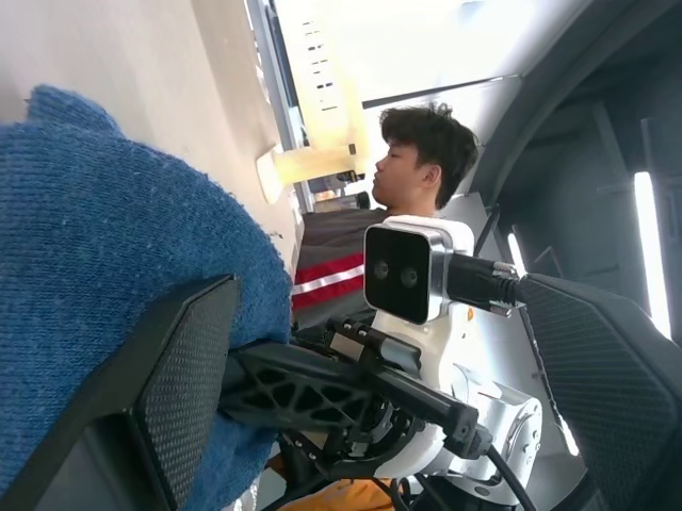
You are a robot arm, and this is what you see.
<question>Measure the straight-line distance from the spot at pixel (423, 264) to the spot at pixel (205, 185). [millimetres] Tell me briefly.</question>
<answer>95 millimetres</answer>
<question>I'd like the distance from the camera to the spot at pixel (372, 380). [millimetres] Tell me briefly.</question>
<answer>About 147 millimetres.</answer>
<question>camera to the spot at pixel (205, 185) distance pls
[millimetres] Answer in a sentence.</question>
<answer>That's 94 millimetres.</answer>
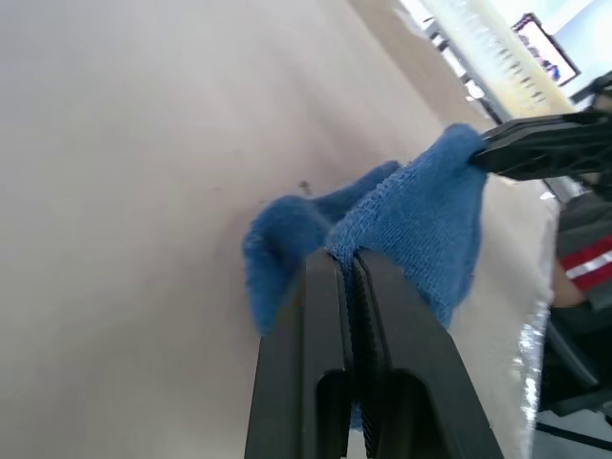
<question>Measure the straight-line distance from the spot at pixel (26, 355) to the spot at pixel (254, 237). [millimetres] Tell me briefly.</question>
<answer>68 millimetres</answer>
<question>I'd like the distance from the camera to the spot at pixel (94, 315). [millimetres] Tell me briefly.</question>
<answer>About 96 millimetres.</answer>
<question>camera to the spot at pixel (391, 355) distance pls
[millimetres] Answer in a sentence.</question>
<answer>That's 62 millimetres.</answer>
